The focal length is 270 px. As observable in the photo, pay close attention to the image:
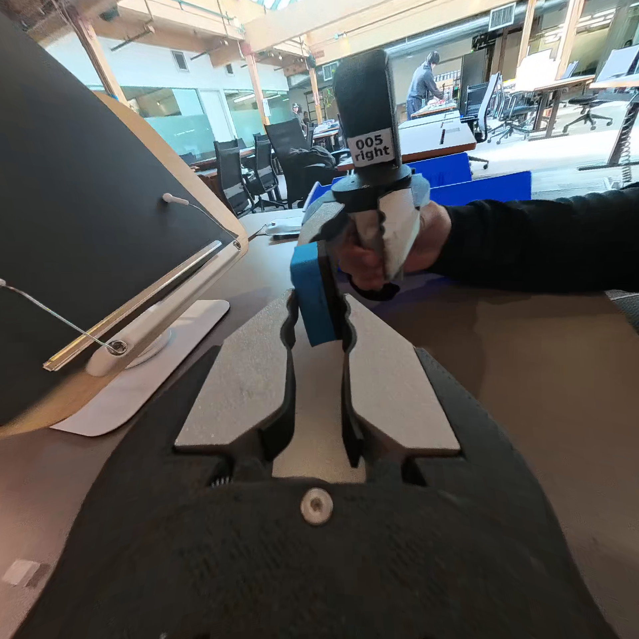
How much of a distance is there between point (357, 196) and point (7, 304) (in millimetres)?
260

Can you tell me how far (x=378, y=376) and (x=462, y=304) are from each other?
0.268 meters

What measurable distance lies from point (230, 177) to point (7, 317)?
2.859 metres

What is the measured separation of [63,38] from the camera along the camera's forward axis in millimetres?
4344

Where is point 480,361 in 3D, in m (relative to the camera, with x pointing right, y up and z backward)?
(0.142, -0.037, -0.235)

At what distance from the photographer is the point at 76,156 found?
0.821ft

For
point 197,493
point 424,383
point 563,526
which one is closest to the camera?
point 197,493

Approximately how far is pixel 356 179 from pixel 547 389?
0.237 m

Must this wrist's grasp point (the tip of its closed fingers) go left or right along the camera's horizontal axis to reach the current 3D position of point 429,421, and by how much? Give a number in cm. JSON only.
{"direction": "right", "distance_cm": 2.9}

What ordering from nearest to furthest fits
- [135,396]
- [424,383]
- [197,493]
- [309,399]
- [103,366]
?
[197,493]
[424,383]
[103,366]
[309,399]
[135,396]

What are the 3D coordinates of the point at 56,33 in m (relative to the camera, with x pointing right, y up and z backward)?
(-4.113, 4.478, -4.197)

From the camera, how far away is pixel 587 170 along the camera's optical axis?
9.485 feet

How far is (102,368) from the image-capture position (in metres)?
0.188

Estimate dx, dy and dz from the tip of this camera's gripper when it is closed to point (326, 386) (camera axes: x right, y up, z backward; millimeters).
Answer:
(7, -77, -94)

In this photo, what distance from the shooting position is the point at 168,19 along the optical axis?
470.6 centimetres

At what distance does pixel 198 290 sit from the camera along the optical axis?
10.96 inches

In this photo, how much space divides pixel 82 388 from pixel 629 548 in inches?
12.67

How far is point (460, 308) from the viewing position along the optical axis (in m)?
0.299

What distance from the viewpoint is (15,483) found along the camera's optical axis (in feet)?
0.737

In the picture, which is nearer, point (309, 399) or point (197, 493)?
point (197, 493)

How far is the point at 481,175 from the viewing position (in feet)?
11.660

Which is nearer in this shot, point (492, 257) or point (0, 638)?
point (0, 638)

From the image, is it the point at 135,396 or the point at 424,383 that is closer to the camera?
the point at 424,383

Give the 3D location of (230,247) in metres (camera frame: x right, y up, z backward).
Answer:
(-0.108, 0.088, -0.327)

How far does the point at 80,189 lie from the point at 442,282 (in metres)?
0.396

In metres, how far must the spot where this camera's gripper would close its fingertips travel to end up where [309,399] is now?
0.121

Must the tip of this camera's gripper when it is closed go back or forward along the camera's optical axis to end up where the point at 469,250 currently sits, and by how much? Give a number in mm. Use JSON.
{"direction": "forward", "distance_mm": 142}
